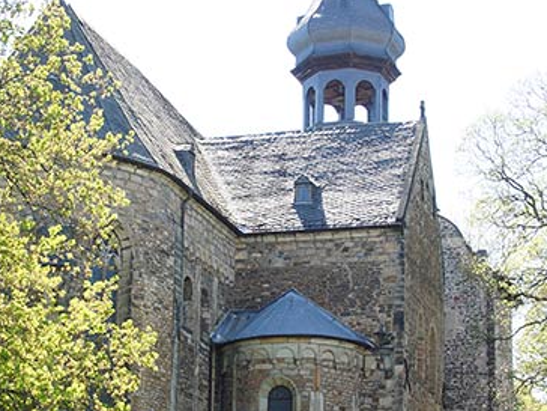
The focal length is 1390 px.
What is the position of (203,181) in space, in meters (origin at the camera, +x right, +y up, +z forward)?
(-1.73, 0.59, 34.25)

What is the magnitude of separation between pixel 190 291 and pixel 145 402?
335 cm

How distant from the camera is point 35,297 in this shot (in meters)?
25.0

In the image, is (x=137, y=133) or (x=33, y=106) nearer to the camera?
(x=33, y=106)

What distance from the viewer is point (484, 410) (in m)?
47.5

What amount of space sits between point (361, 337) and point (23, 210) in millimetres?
8618

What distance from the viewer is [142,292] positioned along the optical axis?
93.2 ft

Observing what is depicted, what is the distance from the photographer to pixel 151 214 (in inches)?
1135

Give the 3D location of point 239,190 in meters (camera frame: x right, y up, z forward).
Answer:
(-0.87, 0.39, 35.75)

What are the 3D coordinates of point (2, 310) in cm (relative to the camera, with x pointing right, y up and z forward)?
(-397, -154, 2025)

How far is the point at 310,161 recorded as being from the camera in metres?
36.5

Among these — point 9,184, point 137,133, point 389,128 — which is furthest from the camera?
point 389,128

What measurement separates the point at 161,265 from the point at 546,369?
421 inches

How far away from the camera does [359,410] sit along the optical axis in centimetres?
3153

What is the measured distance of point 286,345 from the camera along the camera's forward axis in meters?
30.5

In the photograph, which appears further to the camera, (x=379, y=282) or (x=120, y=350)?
(x=379, y=282)

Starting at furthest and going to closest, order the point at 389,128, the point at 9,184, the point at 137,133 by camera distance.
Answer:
the point at 389,128, the point at 137,133, the point at 9,184

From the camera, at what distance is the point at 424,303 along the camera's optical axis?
3644 cm

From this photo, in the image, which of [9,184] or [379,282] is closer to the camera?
[9,184]

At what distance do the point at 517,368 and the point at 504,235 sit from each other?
3.35m

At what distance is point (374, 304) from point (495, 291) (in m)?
3.66

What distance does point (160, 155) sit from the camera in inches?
1194

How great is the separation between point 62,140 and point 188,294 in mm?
9796
